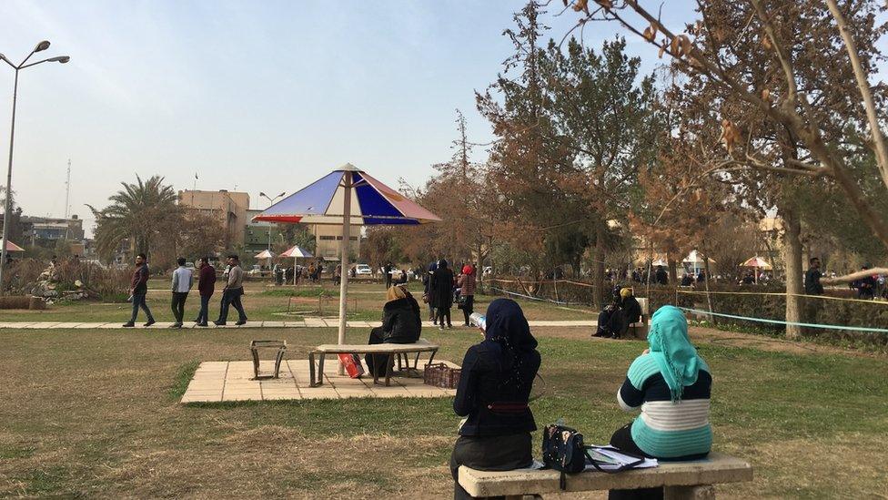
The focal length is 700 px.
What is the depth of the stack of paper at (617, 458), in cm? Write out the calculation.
Edges: (585, 461), (658, 461)
Physical size: about 38.7 cm
Size in pixels = 658 - 585 = 73 px
Depth = focal length * physical size / size in pixels = 700 * 38.7 / 73 = 371.1 cm
